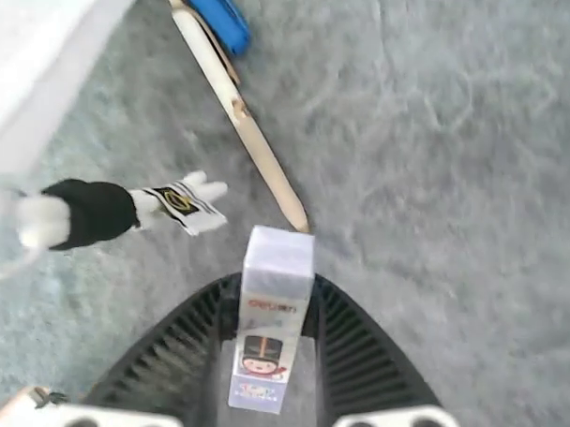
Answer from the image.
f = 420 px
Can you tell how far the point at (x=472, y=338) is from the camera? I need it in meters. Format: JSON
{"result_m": 0.232}

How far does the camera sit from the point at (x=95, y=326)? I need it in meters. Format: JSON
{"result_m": 0.292}

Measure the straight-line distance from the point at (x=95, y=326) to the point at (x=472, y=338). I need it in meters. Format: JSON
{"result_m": 0.241}

